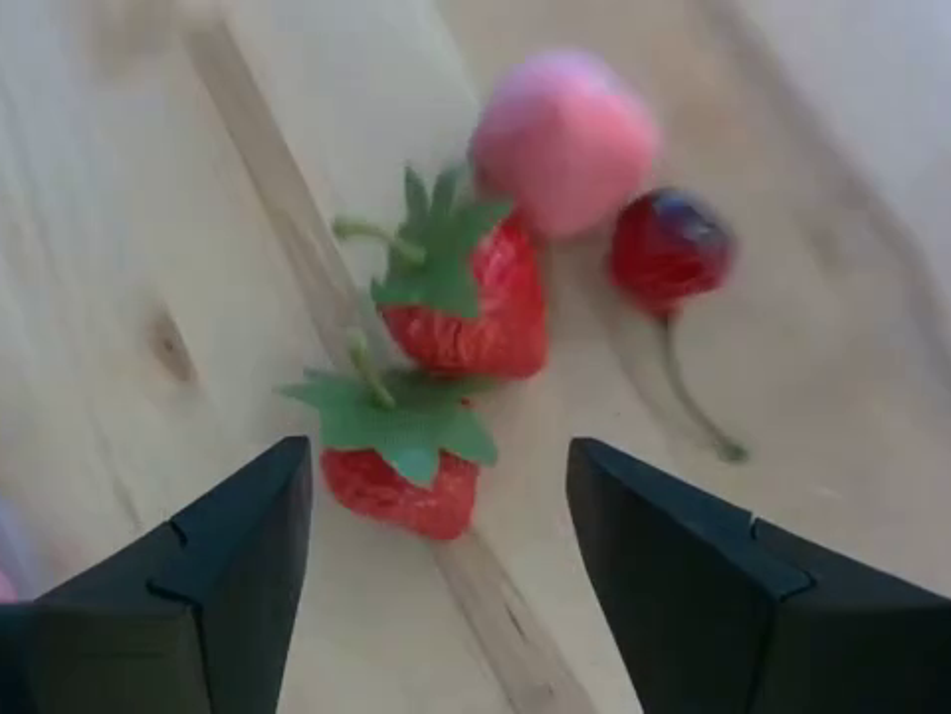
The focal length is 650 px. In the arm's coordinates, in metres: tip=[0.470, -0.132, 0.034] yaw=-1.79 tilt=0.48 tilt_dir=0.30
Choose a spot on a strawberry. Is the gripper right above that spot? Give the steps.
Strawberry: at (458, 296)
Where the gripper would land: (465, 457)
Offset right in the picture ≈ 0.000 m
Offset up in the picture ≈ 0.029 m
Picture right, in the arm's axes = (cos(yaw), sin(yaw)) = (cos(-1.79), sin(-1.79)) = (-0.217, -0.976)
Picture up, in the arm's axes = (-sin(yaw), cos(yaw)) = (0.976, -0.217)
Move = offset right * picture right + offset up * picture up = 0.000 * (-0.217, -0.976) + 0.029 * (0.976, -0.217) = (0.028, -0.006) m
Goal = tip + move = (0.470, -0.132) + (0.028, -0.006) = (0.498, -0.138) m
Distance to move = sqrt(0.028^2 + (-0.006)^2) = 0.029 m
Lined up (within 0.02 m)? 0.029 >= 0.02, so no
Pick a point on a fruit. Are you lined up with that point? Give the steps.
Fruit: at (563, 149)
Where the gripper would land: (465, 457)
Offset right in the picture ≈ 0.017 m
Offset up in the picture ≈ 0.055 m
Picture right, in the arm's axes = (cos(yaw), sin(yaw)) = (cos(-1.79), sin(-1.79)) = (-0.217, -0.976)
Picture up, in the arm's axes = (-sin(yaw), cos(yaw)) = (0.976, -0.217)
Move = offset right * picture right + offset up * picture up = 0.017 * (-0.217, -0.976) + 0.055 * (0.976, -0.217) = (0.050, -0.029) m
Goal = tip + move = (0.470, -0.132) + (0.050, -0.029) = (0.520, -0.161) m
Distance to move = sqrt(0.050^2 + (-0.029)^2) = 0.058 m
Lined up (within 0.02 m)? 0.058 >= 0.02, so no
